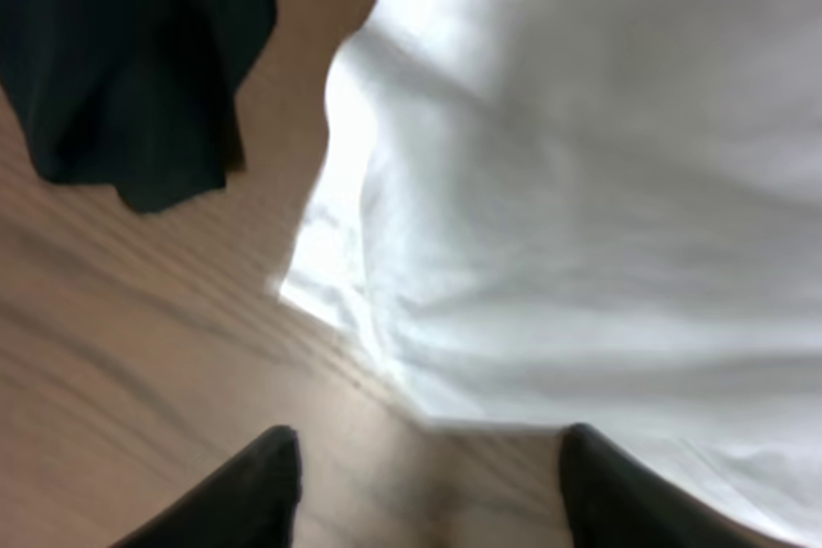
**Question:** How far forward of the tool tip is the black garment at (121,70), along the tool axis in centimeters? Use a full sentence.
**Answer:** In the pointing direction, the distance still to close between the jaws and the black garment at (121,70) is 9.6 cm.

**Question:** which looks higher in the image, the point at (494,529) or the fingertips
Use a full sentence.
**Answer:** In the image, the fingertips appear higher than the point at (494,529).

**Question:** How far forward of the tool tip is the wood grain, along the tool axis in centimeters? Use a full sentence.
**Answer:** In the pointing direction, the distance still to close between the jaws and the wood grain is 11.5 cm.

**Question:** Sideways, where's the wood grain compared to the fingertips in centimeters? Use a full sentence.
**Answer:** To line the gripper up with the wood grain, it needs to move 13.9 cm to the left.

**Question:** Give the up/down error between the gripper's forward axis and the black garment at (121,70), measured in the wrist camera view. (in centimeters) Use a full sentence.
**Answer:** On the wrist cam picture, the black garment at (121,70) is away from where the fingers aim, vertically, by 6.2 cm up.

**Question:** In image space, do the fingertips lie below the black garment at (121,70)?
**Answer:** Yes.

